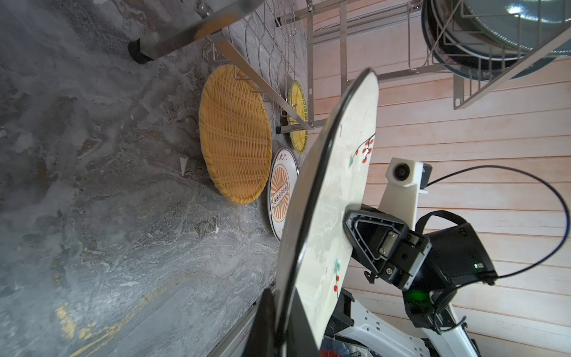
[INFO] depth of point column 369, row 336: 0.410 m.
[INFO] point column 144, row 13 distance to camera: 0.178 m.
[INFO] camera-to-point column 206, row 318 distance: 0.249 m.
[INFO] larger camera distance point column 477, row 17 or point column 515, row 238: Point column 515, row 238.
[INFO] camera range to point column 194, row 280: 0.231 m.
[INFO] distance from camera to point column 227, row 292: 0.287 m.
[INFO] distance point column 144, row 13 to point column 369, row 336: 0.580 m.
